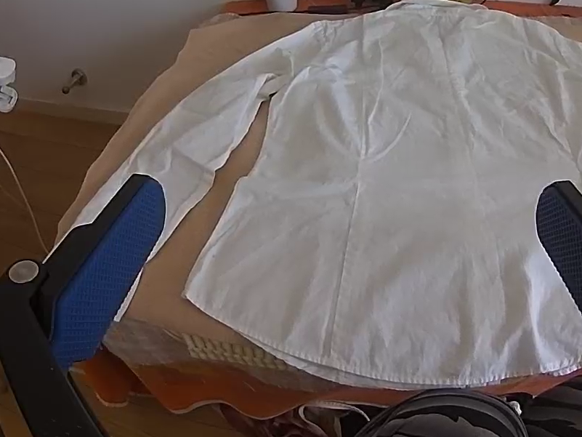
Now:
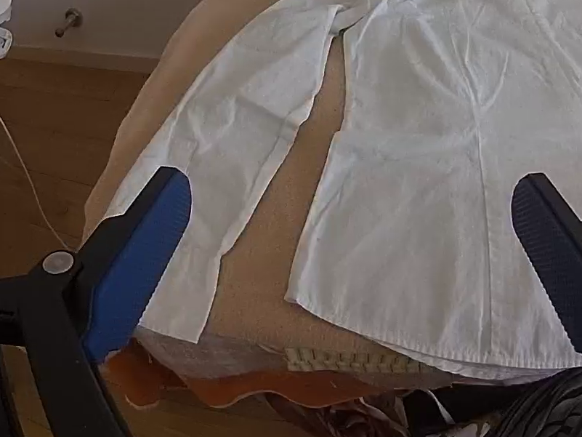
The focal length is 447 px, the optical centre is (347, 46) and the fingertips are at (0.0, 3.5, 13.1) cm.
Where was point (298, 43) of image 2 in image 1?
[226, 107]
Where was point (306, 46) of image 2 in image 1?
[230, 109]
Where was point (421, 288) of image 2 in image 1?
[280, 299]
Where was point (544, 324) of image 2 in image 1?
[380, 341]
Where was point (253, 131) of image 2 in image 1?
[182, 175]
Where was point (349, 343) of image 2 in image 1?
[224, 334]
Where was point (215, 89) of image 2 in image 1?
[159, 143]
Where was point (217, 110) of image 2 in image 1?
[158, 158]
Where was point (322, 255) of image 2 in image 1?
[213, 268]
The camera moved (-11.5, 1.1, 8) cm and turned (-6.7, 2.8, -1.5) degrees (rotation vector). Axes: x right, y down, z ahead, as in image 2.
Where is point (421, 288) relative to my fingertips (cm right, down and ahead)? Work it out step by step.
In image 1: (280, 299)
Lens distortion: too large to triangulate
Depth by eye: about 23.6 cm
Right of the camera: about 4.4 cm
Down from the camera: about 14.4 cm
From the fingertips = (right, down, depth) - fingertips = (4.4, 14.4, 23.6) - (0.0, 3.5, 13.1) = (4.4, 10.9, 10.5) cm
Between the fingers? no
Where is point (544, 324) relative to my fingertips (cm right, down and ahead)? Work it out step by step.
In image 1: (380, 341)
Lens distortion: too large to triangulate
Depth by eye: about 21.2 cm
Right of the camera: about 11.9 cm
Down from the camera: about 16.7 cm
From the fingertips = (right, down, depth) - fingertips = (11.9, 16.7, 21.2) - (0.0, 3.5, 13.1) = (11.9, 13.2, 8.1) cm
Between the fingers? no
